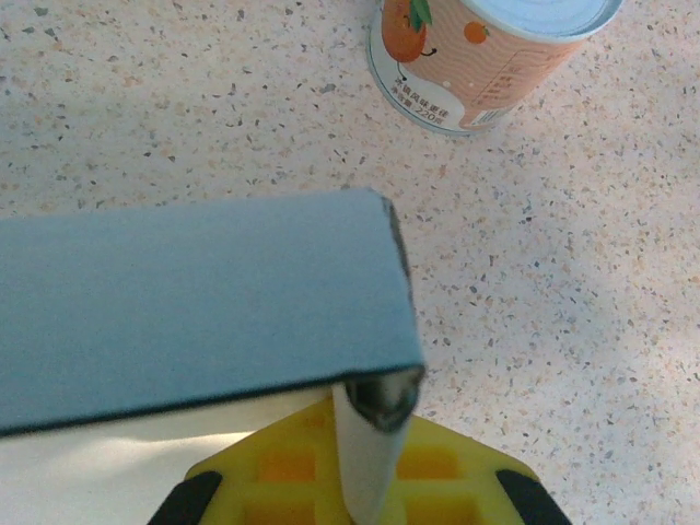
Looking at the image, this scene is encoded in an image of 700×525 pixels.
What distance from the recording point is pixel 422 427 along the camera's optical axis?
0.254ft

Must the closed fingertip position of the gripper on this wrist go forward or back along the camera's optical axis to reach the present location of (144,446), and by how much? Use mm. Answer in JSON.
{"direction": "forward", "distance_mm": 43}

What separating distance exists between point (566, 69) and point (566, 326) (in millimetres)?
128

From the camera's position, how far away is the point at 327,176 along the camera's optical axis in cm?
17.0

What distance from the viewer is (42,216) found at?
0.14 meters

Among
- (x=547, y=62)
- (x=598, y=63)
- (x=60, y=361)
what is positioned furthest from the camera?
(x=598, y=63)

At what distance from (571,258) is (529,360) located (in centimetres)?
5.1

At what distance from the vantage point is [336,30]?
0.606 feet

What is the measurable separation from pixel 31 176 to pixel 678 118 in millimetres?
295

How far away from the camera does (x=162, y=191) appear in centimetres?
15.4

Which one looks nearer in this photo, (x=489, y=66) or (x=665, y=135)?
(x=489, y=66)

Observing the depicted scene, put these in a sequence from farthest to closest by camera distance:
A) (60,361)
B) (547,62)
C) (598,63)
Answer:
(598,63) > (547,62) > (60,361)

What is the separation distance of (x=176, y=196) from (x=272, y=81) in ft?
0.20

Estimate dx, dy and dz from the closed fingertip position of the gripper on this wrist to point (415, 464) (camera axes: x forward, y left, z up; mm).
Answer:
(-22, -9, 2)

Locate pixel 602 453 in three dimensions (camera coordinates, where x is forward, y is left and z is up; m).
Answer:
(0.173, -0.102, -0.076)

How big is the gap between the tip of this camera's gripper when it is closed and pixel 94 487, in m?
0.10

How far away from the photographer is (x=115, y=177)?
151 mm

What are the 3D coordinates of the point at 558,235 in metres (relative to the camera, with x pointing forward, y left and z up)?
(0.189, -0.092, 0.014)

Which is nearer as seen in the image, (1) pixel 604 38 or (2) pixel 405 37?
(2) pixel 405 37

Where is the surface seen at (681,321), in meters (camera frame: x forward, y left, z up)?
(0.196, -0.153, -0.025)

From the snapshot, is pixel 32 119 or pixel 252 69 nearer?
pixel 32 119

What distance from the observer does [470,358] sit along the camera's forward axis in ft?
0.55

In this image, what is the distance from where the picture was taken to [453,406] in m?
0.16

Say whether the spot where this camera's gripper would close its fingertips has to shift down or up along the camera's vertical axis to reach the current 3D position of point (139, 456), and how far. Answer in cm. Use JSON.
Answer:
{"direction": "down", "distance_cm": 2.6}

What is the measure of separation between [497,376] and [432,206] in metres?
0.07

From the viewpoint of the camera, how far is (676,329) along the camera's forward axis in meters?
0.19

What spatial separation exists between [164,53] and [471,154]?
132mm
